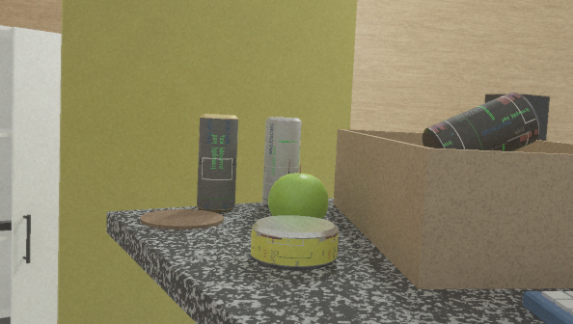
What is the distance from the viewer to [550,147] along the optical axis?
732mm

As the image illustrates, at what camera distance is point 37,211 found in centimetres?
162.1

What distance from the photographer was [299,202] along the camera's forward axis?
609mm

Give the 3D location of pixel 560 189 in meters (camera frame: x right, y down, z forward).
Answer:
(0.240, 0.024, 0.441)

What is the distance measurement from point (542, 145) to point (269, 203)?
1.394 ft

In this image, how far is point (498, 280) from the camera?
444mm

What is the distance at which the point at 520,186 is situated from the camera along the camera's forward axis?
1.435ft

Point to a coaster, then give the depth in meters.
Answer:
[181,219], 0.658 meters

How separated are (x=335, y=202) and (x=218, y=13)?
20.85 inches

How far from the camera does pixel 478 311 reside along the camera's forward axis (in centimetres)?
39.0

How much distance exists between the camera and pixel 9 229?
5.421ft

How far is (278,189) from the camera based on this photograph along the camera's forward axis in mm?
623

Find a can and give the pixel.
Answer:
(217, 162)

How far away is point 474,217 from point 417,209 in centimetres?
4.8

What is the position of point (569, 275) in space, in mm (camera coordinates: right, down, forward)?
(253, 101, 451)
